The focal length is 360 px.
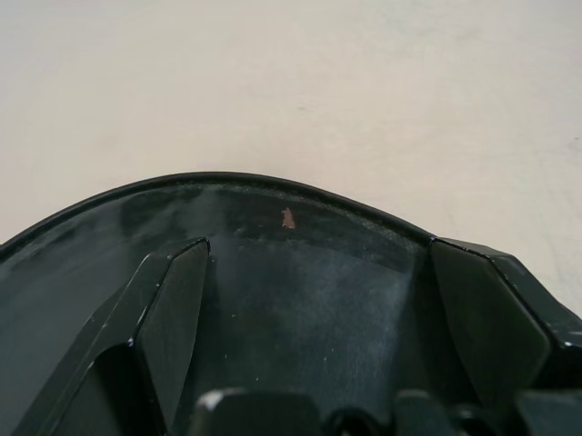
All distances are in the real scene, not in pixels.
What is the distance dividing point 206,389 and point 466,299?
6.7 centimetres

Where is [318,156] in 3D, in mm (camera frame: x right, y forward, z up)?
(11, 141, 25)

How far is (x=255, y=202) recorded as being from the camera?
12.0 centimetres

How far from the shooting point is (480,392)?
0.074 m

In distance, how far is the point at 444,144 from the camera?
13.7cm

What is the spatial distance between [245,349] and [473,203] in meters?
0.087

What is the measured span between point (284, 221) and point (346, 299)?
1.26 inches

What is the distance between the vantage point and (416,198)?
12.4cm

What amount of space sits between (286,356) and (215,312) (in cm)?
2.4

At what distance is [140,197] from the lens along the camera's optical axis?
126 mm

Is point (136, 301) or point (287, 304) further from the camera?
point (287, 304)

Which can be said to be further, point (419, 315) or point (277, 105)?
point (277, 105)

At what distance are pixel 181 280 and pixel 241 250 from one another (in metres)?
0.033

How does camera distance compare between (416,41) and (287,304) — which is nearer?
(287,304)

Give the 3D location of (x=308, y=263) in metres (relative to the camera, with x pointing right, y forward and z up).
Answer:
(0.005, 0.107, -0.013)

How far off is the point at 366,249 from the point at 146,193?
78 mm

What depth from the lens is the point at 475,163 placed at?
5.12 inches

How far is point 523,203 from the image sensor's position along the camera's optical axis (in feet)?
0.387

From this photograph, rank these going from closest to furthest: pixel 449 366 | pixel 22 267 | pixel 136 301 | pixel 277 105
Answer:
1. pixel 136 301
2. pixel 449 366
3. pixel 22 267
4. pixel 277 105

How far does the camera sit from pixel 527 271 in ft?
0.233

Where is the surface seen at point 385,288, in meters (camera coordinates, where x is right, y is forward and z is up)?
(0.026, 0.100, -0.019)

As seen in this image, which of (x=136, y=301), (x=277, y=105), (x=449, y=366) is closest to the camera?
(x=136, y=301)

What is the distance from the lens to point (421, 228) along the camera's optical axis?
110 millimetres
